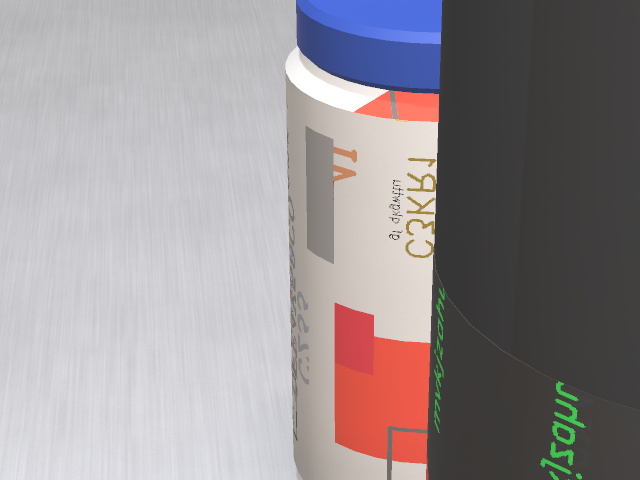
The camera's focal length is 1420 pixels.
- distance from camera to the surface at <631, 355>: 17 centimetres
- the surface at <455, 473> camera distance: 21 centimetres
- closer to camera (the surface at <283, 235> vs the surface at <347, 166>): The surface at <347, 166>
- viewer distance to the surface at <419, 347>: 36 centimetres
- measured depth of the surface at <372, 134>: 34 centimetres
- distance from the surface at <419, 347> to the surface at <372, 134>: 6 centimetres
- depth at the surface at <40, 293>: 52 centimetres
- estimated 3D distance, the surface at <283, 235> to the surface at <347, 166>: 21 centimetres
